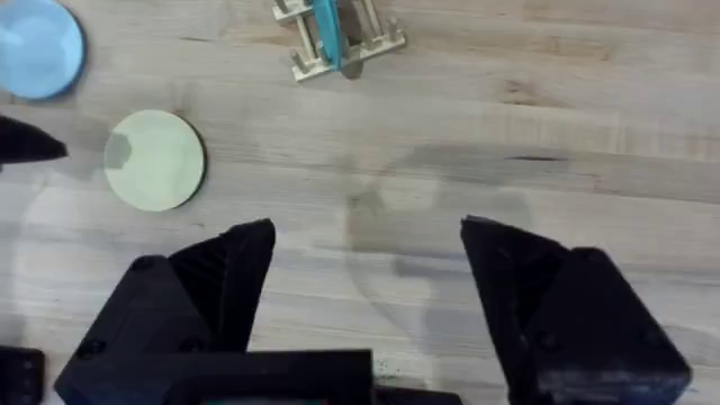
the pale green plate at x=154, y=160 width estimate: 11.7cm
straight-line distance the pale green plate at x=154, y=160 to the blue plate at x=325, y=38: 24.5cm
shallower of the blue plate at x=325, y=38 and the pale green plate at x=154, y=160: the blue plate
